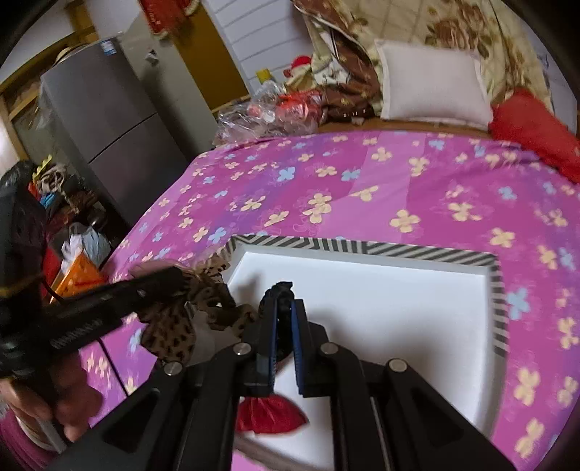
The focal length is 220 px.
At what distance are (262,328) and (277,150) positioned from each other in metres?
0.57

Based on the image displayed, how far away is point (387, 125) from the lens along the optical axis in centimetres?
55.2

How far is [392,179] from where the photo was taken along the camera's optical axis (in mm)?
304

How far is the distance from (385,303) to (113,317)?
21.9cm

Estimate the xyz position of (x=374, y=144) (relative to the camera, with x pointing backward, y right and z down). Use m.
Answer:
(-0.417, 0.207, -0.228)

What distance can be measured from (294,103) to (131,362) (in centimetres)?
87.5

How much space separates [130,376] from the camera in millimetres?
241

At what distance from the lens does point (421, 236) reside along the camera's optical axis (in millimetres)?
233

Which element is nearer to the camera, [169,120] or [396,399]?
[396,399]

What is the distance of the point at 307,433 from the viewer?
0.14 metres

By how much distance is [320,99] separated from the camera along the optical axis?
2.176ft

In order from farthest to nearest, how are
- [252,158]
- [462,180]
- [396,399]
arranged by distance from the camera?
1. [252,158]
2. [462,180]
3. [396,399]

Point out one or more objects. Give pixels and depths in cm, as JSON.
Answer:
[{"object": "red bow", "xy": [270, 415], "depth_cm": 15.0}]

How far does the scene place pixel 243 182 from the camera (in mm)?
507

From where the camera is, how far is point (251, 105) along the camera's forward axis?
2.534 feet

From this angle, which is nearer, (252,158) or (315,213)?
(315,213)

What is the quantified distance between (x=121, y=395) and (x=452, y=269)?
1.554 feet

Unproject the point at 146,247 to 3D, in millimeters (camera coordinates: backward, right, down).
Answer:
(-485, -333, -2)
